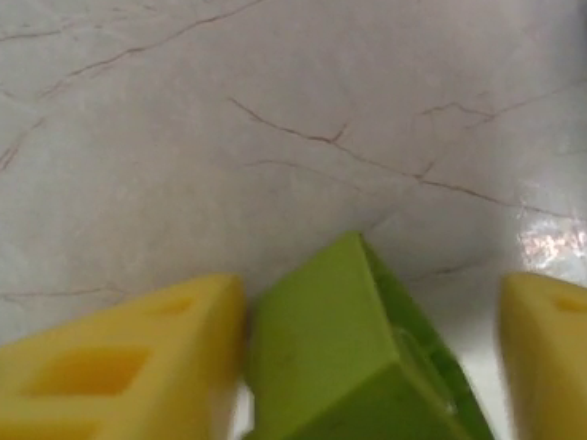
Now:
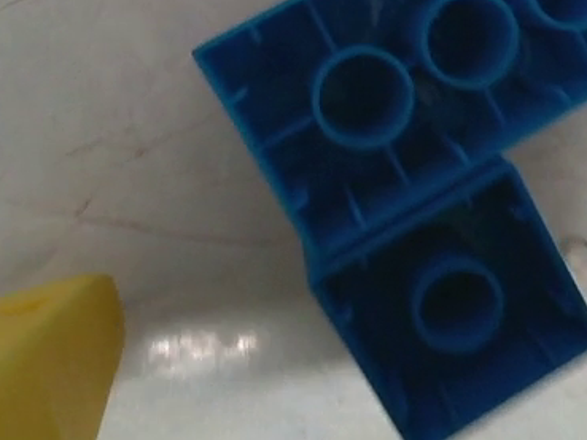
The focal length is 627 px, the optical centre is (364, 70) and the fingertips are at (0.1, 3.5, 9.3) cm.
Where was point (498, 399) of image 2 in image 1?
out of view
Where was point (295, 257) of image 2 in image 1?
out of view
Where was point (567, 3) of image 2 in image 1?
out of view
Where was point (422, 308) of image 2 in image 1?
out of view
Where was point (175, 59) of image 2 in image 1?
[540, 26]
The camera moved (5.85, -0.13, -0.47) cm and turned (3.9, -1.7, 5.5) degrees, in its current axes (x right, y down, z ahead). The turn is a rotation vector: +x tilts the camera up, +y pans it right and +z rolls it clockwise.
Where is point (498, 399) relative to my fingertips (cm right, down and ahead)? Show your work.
In image 1: out of view, so can't triangulate
Depth ≈ 8.6 cm
Right of the camera = (x - centre x) · depth / focal length = (498 - 364) · 8.6 / 627 = 1.8 cm
Down from the camera = (y - centre y) · depth / focal length = (399 - 70) · 8.6 / 627 = 4.5 cm
From the fingertips = (right, down, depth) - fingertips = (1.8, 4.5, 8.6) - (0.1, 3.5, 9.3) = (1.7, 1.0, -0.7) cm
Between the fingers? yes
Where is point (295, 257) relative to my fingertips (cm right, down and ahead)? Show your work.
In image 1: out of view, so can't triangulate
Depth ≈ 10.4 cm
Right of the camera = (x - centre x) · depth / focal length = (295 - 364) · 10.4 / 627 = -1.1 cm
Down from the camera = (y - centre y) · depth / focal length = (257 - 70) · 10.4 / 627 = 3.1 cm
From the fingertips = (right, down, depth) - fingertips = (-1.1, 3.1, 10.4) - (0.1, 3.5, 9.3) = (-1.2, -0.4, 1.1) cm
Between the fingers? maybe
